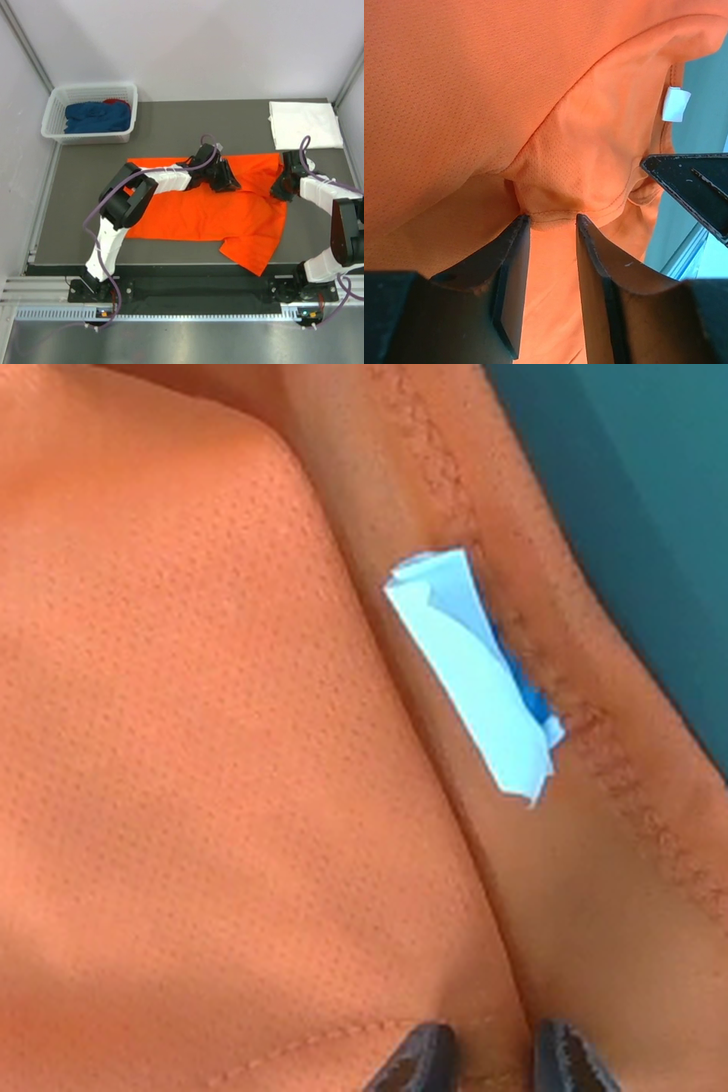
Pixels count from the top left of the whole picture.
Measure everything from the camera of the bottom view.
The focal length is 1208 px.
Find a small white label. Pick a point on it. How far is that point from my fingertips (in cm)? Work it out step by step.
Where the fingertips would meet: at (491, 1045), depth ≈ 14.9 cm
Small white label: at (471, 672), depth ≈ 12.3 cm
Forward = object depth - fingertip depth = 12.3 - 14.9 = -2.6 cm
Right of the fingertips ≈ -0.1 cm
Down from the fingertips ≈ -4.1 cm
Total distance = √(forward² + right² + down²) = √((-2.6)² + (-0.1)² + (-4.1)²) = 4.9 cm
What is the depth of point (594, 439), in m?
0.12
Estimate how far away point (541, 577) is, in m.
0.12
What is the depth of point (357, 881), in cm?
14.4
